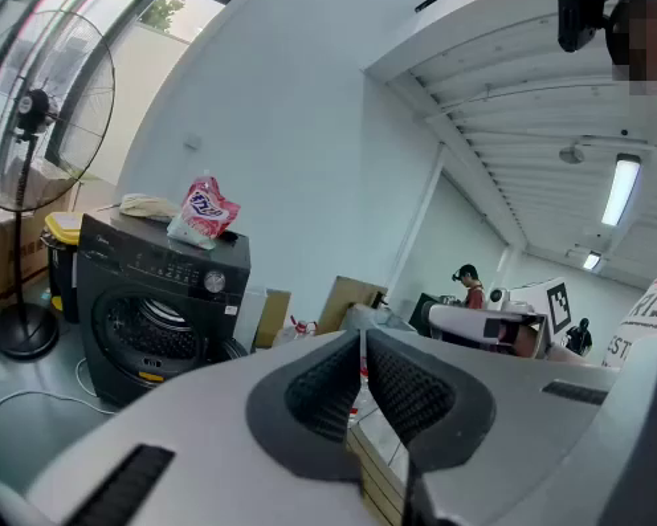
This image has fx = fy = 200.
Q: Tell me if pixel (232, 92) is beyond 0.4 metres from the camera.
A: yes
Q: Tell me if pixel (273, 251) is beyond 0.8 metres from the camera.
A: yes
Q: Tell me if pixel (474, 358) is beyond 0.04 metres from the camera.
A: yes
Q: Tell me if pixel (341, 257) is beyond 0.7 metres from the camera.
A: yes
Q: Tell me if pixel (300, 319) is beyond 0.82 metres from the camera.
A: yes
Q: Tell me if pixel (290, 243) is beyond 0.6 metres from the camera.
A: yes
